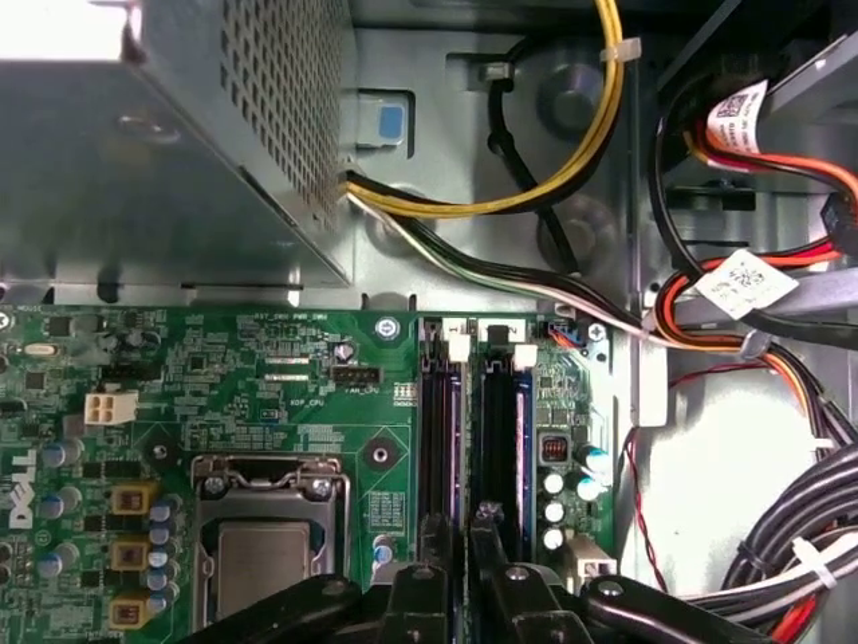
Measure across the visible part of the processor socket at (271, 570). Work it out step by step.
True size ≈ 3.0 cm
Opposite edges: (217, 569), (309, 571)
Size in the image = √((309 - 217)² + (571 - 569)²) = 92 px
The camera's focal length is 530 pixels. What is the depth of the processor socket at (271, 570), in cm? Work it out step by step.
Distance from the camera = focal length · true size / size in the image = 530 · 3.0 / 92 = 17.3 cm
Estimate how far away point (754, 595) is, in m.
0.131
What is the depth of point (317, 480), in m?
0.179
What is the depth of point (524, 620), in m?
0.084
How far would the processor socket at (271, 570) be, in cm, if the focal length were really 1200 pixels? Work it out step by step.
Distance from the camera = focal length · true size / size in the image = 1200 · 3.0 / 92 = 39.1 cm
